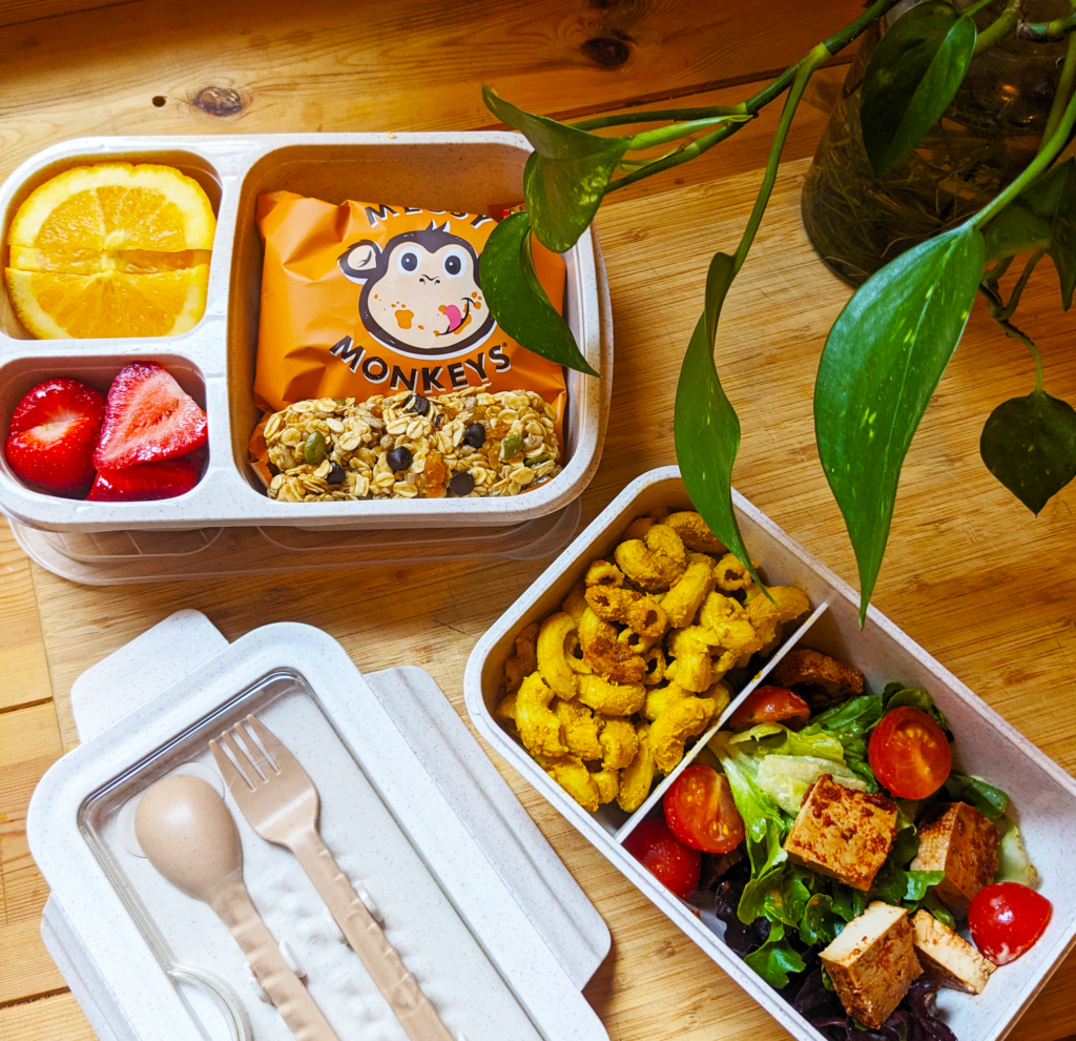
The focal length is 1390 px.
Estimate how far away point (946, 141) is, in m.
0.395
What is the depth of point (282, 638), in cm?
44.3
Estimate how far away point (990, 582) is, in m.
0.464
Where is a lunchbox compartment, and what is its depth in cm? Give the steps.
Location: (390, 186)
Edge pixels: (231, 264), (586, 238)
Size in pixels = √((586 - 231)² + (264 - 238)²) = 356 px
Physical size ≈ 11.9 cm
Depth = focal length · physical size / size in pixels = 1390 · 11.9 / 356 = 46.5 cm
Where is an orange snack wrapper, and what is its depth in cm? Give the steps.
Location: (386, 306)
Edge pixels: (263, 282), (562, 368)
Size in pixels = √((562 - 263)² + (368 - 282)²) = 311 px
Physical size ≈ 10.4 cm
Depth = focal length · physical size / size in pixels = 1390 · 10.4 / 311 = 46.5 cm
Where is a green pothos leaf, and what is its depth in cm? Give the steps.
Location: (888, 380)
Edge pixels: (862, 619), (933, 238)
Size in pixels = √((933 - 862)² + (619 - 238)²) = 388 px
Physical size ≈ 8.1 cm
Depth = focal length · physical size / size in pixels = 1390 · 8.1 / 388 = 29.0 cm
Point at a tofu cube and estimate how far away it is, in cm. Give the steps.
Location: (872, 962)
Edge pixels: (862, 1023), (885, 903)
Size in pixels = √((885 - 862)² + (1023 - 903)²) = 122 px
Physical size ≈ 3.5 cm
Depth = focal length · physical size / size in pixels = 1390 · 3.5 / 122 = 39.9 cm
